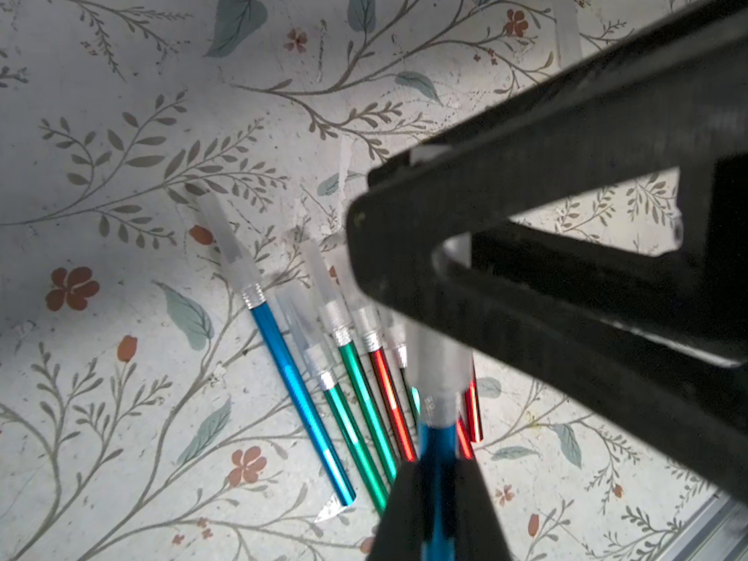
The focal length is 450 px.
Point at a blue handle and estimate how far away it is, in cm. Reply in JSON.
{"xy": [263, 315], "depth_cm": 19.1}
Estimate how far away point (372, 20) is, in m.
0.224
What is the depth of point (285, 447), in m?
0.198
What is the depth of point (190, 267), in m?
0.187
